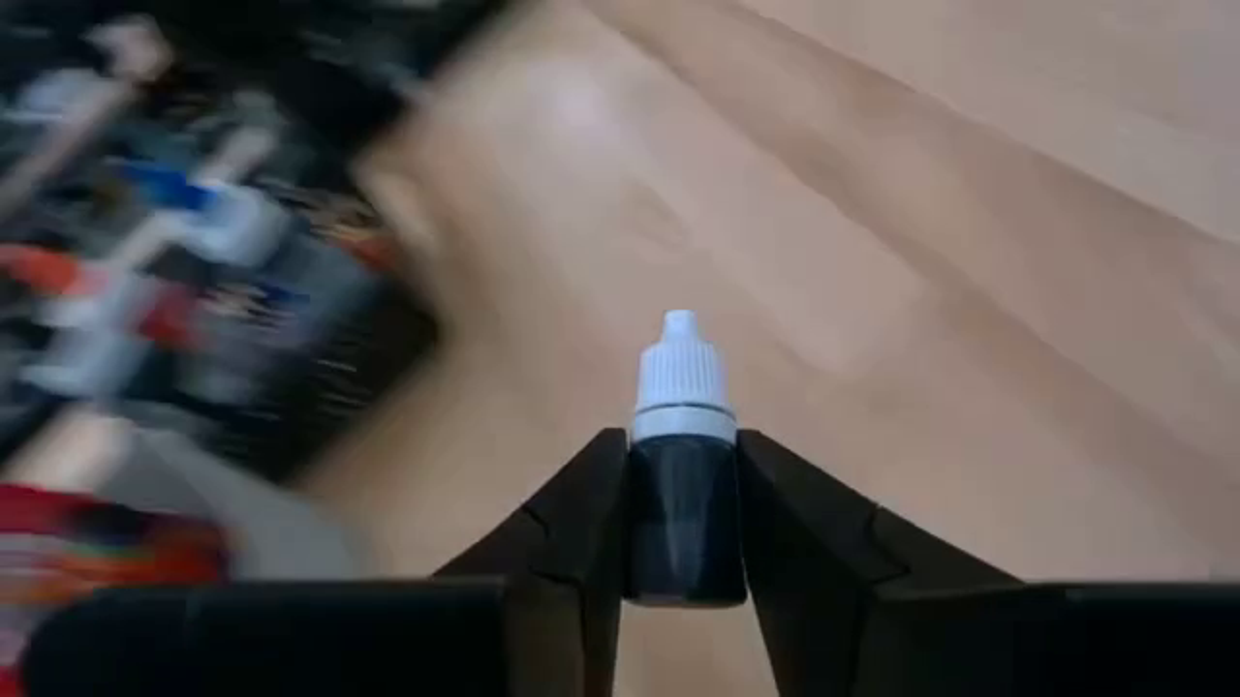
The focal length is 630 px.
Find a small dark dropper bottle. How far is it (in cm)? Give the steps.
Position in the image: (681, 471)
Endpoints: (630, 458), (735, 458)
Apparent size = 735 - 630 = 105 px
True size ≈ 1.6 cm
Distance from the camera = focal length · true size / apparent size = 630 · 1.6 / 105 = 9.6 cm
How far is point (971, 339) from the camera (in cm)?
17.0
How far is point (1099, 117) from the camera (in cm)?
18.2
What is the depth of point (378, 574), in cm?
22.8
